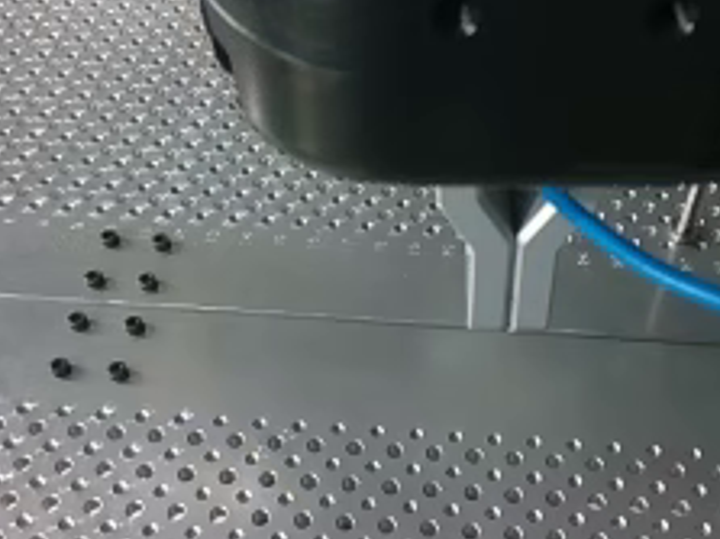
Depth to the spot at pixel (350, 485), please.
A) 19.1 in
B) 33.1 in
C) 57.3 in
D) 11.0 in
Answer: A)
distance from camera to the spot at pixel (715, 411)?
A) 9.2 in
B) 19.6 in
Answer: B)
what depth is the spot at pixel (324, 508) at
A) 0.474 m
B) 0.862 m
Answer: A)
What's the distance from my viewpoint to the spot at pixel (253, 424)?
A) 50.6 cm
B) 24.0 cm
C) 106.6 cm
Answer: A)
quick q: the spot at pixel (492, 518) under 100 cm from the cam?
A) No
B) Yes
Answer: B)
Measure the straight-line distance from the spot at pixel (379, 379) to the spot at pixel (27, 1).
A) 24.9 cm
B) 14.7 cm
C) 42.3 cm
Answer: C)
